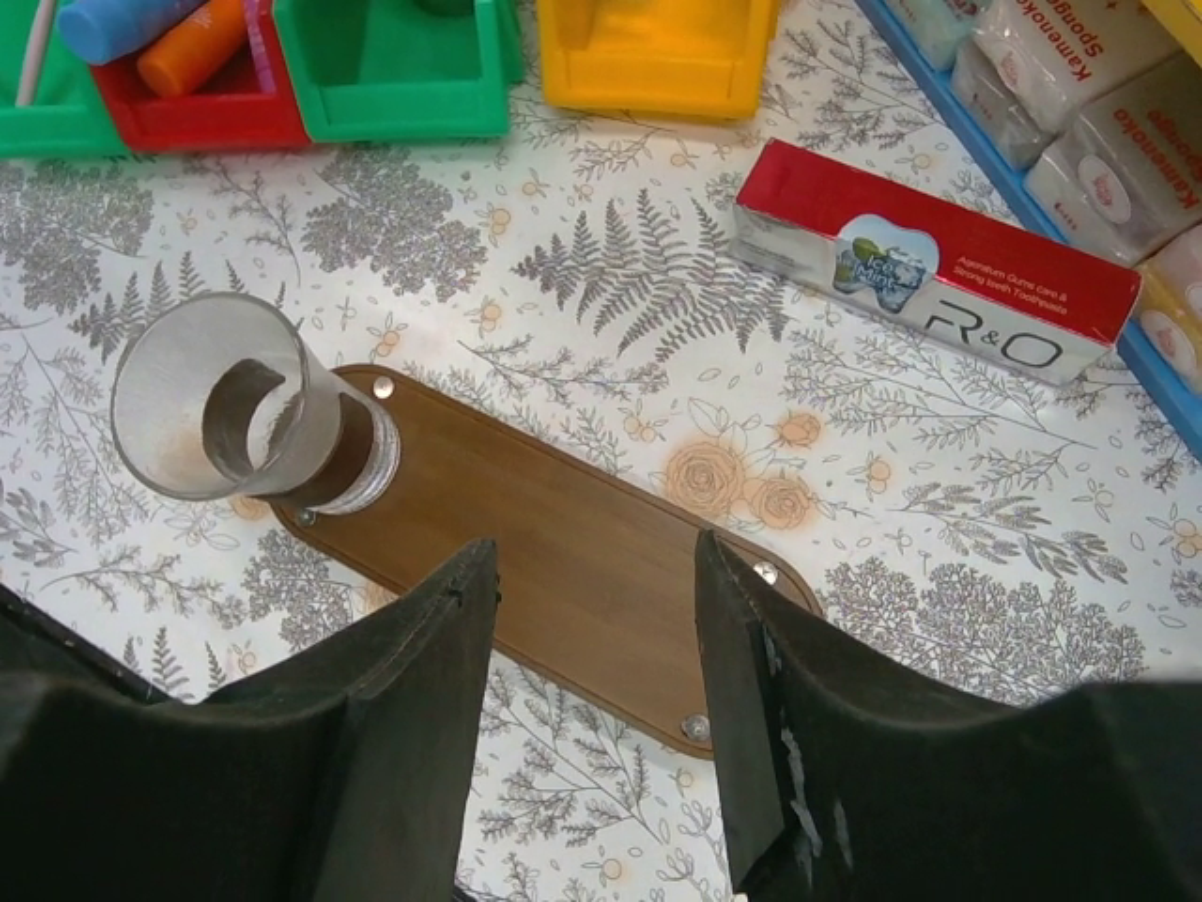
The length of the red-and-white box near (1000, 292) is what?
a. 18.3 centimeters b. 5.7 centimeters c. 10.2 centimeters
a
Determine the physical width of the red-and-white box near (1000, 292).
a. 8.3 centimeters b. 2.9 centimeters c. 5.9 centimeters d. 4.2 centimeters
c
Length of the straight line joining the blue tube near (98, 29) and the red-and-white box near (1000, 292)?
a. 47.6 centimeters b. 28.8 centimeters
a
